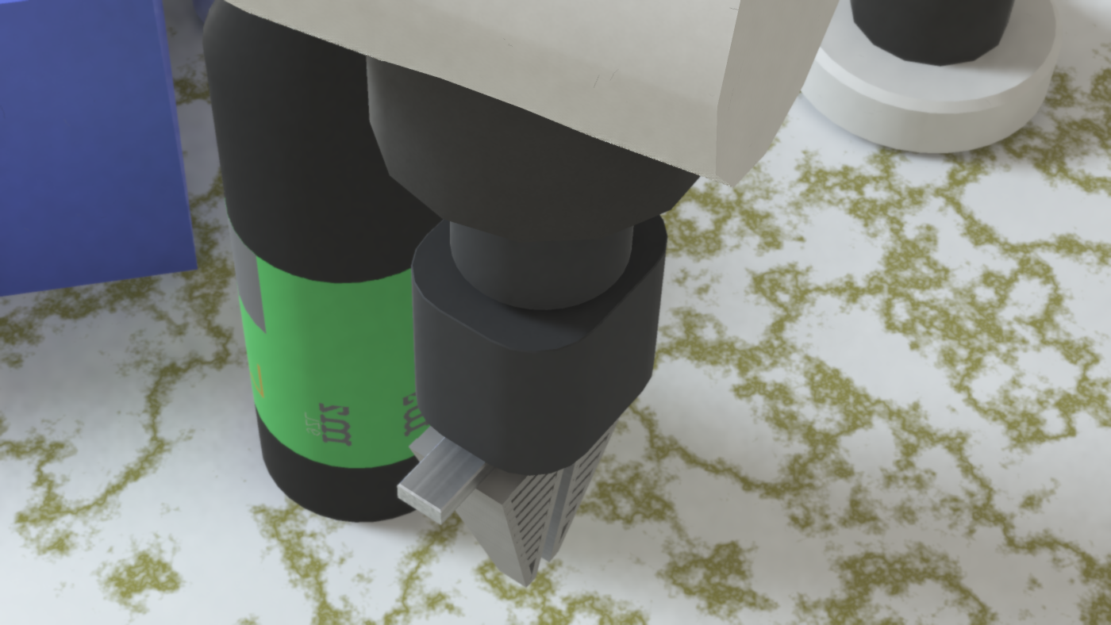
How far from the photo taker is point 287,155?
0.649 metres

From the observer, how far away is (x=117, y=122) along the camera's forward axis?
32.16 inches

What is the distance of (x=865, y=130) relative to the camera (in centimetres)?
95.2

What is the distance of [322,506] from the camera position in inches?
32.04

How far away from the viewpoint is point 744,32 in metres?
0.343

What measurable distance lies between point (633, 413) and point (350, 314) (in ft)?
0.608

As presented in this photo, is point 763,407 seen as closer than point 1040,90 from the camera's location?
Yes

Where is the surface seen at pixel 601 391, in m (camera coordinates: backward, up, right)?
(-0.480, -0.019, 0.011)

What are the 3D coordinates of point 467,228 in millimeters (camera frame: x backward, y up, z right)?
(-447, 19, -20)

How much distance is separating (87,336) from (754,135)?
0.546m

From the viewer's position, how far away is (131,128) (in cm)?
82.1

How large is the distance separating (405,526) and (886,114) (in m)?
0.306

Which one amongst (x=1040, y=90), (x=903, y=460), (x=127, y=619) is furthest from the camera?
(x=1040, y=90)

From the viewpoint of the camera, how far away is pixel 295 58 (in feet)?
2.060

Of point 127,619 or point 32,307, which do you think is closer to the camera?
point 127,619

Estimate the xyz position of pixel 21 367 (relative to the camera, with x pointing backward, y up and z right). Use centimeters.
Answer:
(-86.1, -2.4, -22.9)

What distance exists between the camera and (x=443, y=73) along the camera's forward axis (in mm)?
376

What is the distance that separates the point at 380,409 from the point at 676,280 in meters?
0.195

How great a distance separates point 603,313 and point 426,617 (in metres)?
0.360

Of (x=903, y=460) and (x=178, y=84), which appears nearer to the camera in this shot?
(x=903, y=460)

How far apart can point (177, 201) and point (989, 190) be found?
14.80 inches

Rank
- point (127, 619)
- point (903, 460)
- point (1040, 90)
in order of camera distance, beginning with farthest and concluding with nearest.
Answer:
point (1040, 90) → point (903, 460) → point (127, 619)

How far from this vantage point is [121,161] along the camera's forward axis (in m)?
0.835
